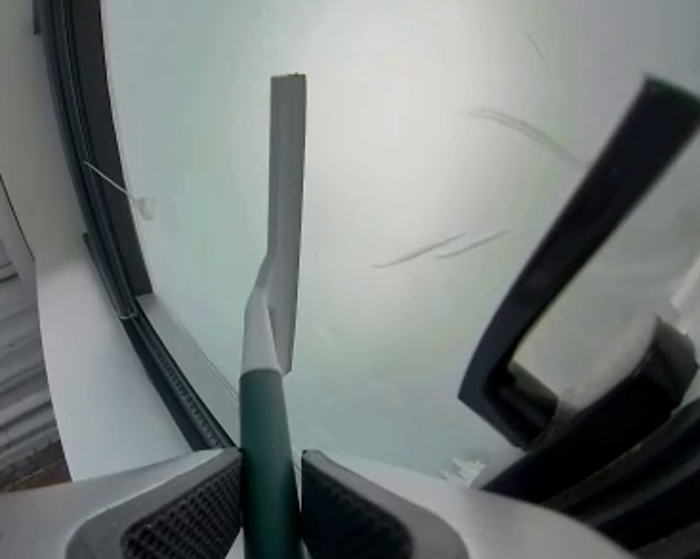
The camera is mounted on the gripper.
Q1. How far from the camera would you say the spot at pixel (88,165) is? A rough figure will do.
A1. 39 centimetres

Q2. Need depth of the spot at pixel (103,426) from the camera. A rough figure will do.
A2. 41 centimetres

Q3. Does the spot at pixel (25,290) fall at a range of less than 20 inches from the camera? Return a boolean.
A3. false

